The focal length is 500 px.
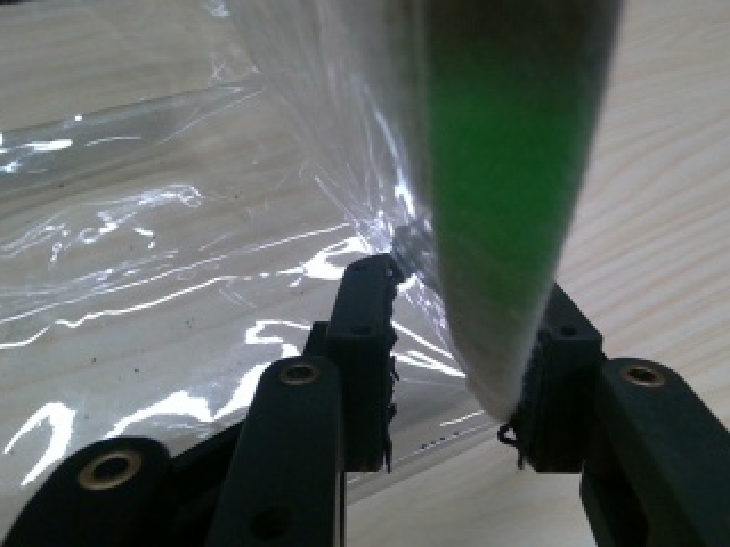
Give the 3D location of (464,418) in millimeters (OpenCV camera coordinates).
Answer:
(33, 47, 160)

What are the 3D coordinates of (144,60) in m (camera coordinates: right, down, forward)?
(-0.111, -0.108, 0.257)

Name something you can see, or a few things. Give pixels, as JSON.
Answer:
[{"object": "shiny film", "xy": [122, 263]}]

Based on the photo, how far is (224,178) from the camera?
0.696 feet

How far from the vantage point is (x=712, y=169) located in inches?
8.79

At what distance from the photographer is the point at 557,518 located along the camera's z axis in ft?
0.47

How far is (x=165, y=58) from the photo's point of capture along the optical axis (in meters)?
0.26

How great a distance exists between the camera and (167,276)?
7.43 inches

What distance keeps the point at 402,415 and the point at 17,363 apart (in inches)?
5.09

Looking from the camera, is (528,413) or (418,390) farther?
(418,390)

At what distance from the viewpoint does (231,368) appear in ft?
0.56

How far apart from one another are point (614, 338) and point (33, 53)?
0.997 feet

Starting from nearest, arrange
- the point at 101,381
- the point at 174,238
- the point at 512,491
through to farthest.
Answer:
the point at 512,491 < the point at 101,381 < the point at 174,238

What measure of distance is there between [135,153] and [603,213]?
0.20 meters

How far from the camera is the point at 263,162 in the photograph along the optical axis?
0.712 ft

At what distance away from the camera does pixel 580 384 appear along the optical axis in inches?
2.96

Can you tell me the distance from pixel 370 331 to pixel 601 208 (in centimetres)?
17.1

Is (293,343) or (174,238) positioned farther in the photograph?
(174,238)
